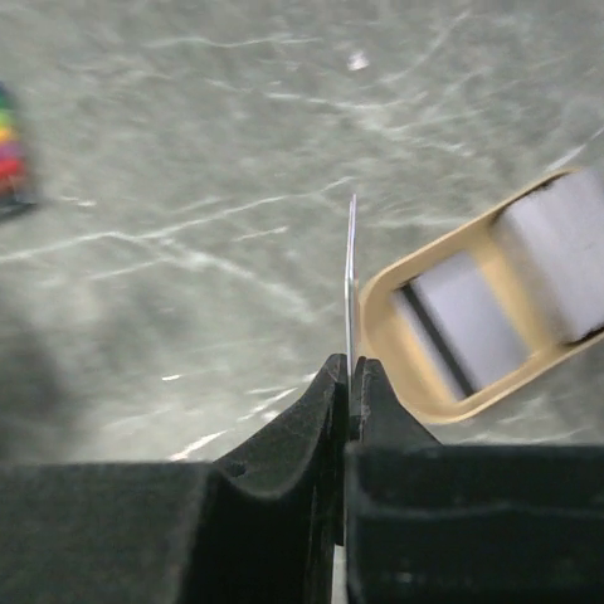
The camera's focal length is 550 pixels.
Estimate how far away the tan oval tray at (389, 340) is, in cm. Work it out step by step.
True size ≈ 11.1 cm
Edge pixels: (456, 229), (540, 372)
Size in the image = √((540 - 456)² + (372 - 229)²) = 166 px
Depth = focal length × true size / size in the image = 550 × 11.1 / 166 = 36.8 cm
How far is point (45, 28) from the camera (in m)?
0.410
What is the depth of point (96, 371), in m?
0.377
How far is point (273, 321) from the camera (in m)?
0.377
